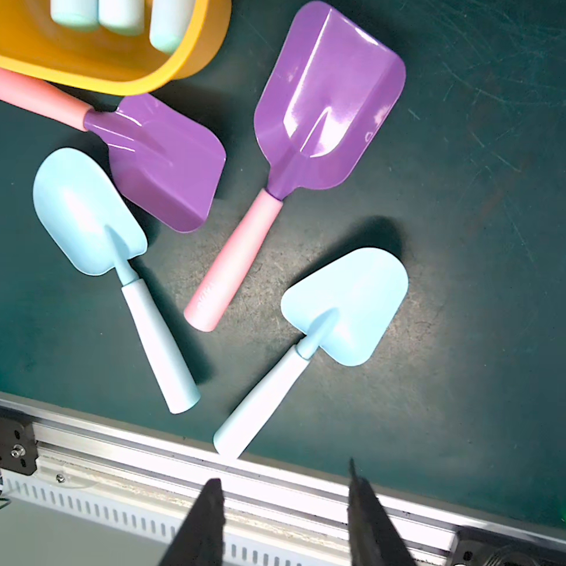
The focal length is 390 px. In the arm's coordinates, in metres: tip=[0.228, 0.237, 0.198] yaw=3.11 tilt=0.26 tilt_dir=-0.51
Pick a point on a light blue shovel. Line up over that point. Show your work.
Light blue shovel: pixel (341, 305)
Going straight down, the gripper lands at: (341, 275)
Gap right in the picture ≈ 0.001 m
Gap up in the picture ≈ -0.021 m
Picture right, in the arm's axes = (cos(yaw), sin(yaw)) = (cos(3.11), sin(3.11)) = (-1.000, 0.032)
Picture up, in the arm's axes = (-sin(yaw), cos(yaw)) = (-0.032, -1.000)
Move = gap right * picture right + gap up * picture up = 0.001 * (-1.000, 0.032) + (-0.021) * (-0.032, -1.000) = (0.000, 0.021) m
Goal = tip + move = (0.228, 0.237) + (0.000, 0.021) = (0.228, 0.258) m
Length of the move = sqrt(0.000^2 + 0.021^2) = 0.021 m
Lined up to begin with (within 0.02 m)? 0.021 >= 0.02, so no
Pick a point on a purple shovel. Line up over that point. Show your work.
Purple shovel: pixel (166, 152)
Going straight down, the gripper lands at: (341, 275)
Gap right in the picture ≈ -0.118 m
Gap up in the picture ≈ 0.070 m
Picture right, in the arm's axes = (cos(yaw), sin(yaw)) = (cos(3.11), sin(3.11)) = (-1.000, 0.032)
Picture up, in the arm's axes = (-sin(yaw), cos(yaw)) = (-0.032, -1.000)
Move = gap right * picture right + gap up * picture up = -0.118 * (-1.000, 0.032) + 0.070 * (-0.032, -1.000) = (0.116, -0.074) m
Goal = tip + move = (0.228, 0.237) + (0.116, -0.074) = (0.344, 0.163) m
Length of the move = sqrt(0.116^2 + (-0.074)^2) = 0.138 m
Lined up to begin with (within 0.02 m)? 0.138 >= 0.02, so no
